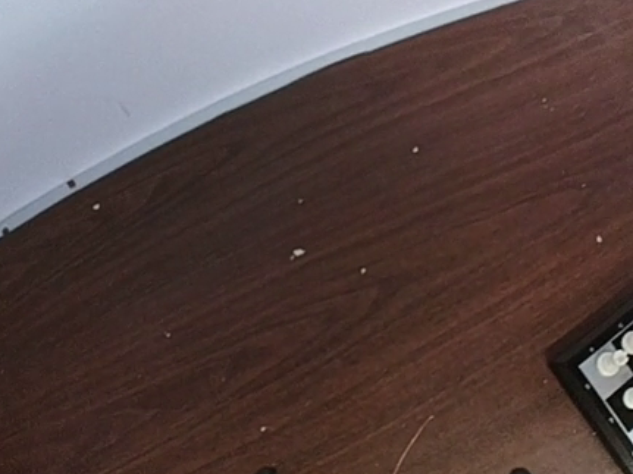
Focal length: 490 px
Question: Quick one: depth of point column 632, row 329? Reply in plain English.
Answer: Relative to the camera, point column 632, row 329 sits at a depth of 31.2 cm.

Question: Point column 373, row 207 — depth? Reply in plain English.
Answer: Point column 373, row 207 lies at roughly 41.1 cm from the camera.

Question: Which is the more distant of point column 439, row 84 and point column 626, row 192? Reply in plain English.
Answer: In terms of distance to the camera, between point column 439, row 84 and point column 626, row 192 the larger belongs to point column 439, row 84.

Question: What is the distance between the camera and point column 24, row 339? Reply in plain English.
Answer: The z-distance from the camera to point column 24, row 339 is 40.9 cm.

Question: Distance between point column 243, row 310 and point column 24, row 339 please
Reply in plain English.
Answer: Point column 243, row 310 and point column 24, row 339 are 22.4 cm apart.

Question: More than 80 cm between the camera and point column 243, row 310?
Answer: no

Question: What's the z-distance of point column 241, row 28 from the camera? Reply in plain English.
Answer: The depth at point column 241, row 28 is 44.2 cm.

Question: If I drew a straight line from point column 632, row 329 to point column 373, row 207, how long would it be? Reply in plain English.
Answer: Point column 632, row 329 and point column 373, row 207 sit about 23.1 cm from each other.

